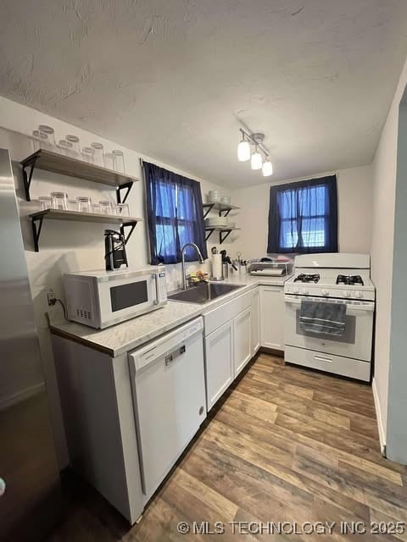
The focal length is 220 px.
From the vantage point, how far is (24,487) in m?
0.99

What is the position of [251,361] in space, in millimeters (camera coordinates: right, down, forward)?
(557, 1050, 2588)

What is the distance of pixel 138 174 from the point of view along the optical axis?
1.97m

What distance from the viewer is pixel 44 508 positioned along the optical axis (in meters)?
1.07

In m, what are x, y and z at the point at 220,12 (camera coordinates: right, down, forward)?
(0.06, -0.94, 0.81)

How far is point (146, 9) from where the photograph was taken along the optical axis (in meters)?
0.79

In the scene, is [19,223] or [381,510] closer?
[19,223]

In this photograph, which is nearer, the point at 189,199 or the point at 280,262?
the point at 189,199

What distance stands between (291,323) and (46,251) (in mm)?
2262

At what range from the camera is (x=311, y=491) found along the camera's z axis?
4.04ft

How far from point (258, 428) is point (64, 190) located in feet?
7.06

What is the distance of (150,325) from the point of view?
1264mm

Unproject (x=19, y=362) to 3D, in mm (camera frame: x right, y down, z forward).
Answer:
(-781, 386, 943)

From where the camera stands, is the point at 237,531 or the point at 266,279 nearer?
the point at 237,531

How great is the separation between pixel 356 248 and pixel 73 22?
3113mm

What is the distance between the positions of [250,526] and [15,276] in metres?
1.61

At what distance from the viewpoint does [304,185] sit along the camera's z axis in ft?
9.46

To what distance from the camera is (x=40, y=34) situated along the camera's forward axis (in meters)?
0.85

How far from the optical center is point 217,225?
9.18 ft

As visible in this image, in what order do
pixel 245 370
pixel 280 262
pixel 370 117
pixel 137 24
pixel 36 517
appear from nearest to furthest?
pixel 137 24 → pixel 36 517 → pixel 370 117 → pixel 245 370 → pixel 280 262

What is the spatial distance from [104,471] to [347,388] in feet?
6.74

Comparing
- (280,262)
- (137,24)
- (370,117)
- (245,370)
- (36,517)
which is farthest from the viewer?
(280,262)

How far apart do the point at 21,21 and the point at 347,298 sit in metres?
2.63
